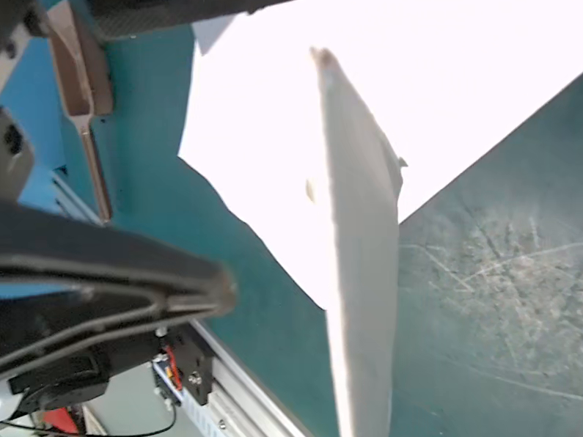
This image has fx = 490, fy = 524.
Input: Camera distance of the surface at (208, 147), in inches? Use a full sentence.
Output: The range from the camera to the surface at (208, 147) is 15.7 inches.
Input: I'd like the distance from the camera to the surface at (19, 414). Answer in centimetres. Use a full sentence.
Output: The surface at (19, 414) is at a depth of 46.0 centimetres.
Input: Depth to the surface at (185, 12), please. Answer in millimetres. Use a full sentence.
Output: The surface at (185, 12) sits 160 millimetres from the camera.
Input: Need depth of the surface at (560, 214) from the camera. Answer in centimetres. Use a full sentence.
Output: The surface at (560, 214) has a depth from the camera of 18.8 centimetres.
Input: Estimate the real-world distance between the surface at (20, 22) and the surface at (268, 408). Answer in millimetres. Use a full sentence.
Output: The direct distance between the surface at (20, 22) and the surface at (268, 408) works out to 325 millimetres.
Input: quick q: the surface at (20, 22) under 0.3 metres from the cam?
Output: yes
